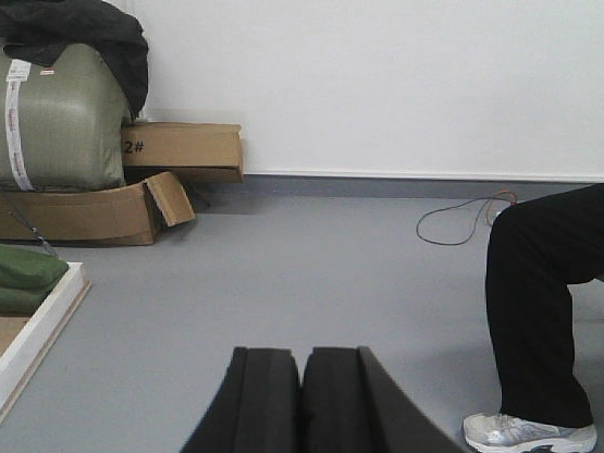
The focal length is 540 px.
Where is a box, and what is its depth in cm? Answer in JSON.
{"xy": [198, 151], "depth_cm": 221.6}
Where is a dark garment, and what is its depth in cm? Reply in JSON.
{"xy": [554, 242], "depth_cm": 116.5}
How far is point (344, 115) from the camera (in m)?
2.421
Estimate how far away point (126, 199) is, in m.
2.004
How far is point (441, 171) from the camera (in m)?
2.541
